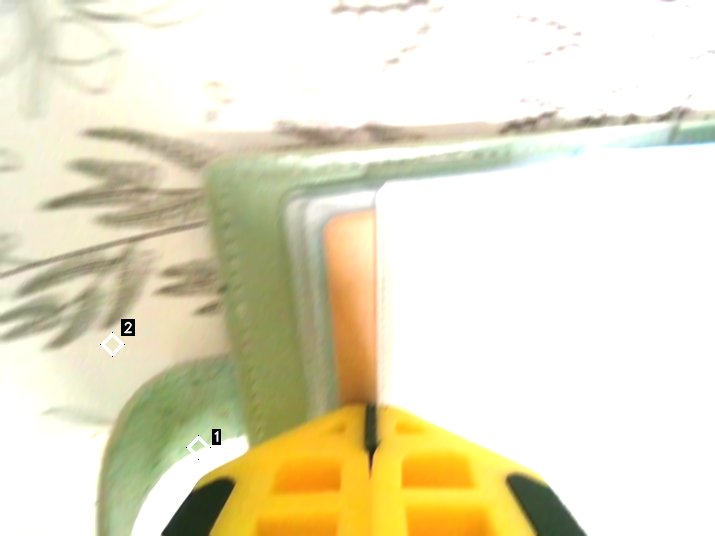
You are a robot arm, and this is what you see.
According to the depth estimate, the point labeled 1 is 9.4 centimetres from the camera.
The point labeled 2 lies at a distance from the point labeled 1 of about 3.0 centimetres.
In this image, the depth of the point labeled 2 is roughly 8.0 centimetres.
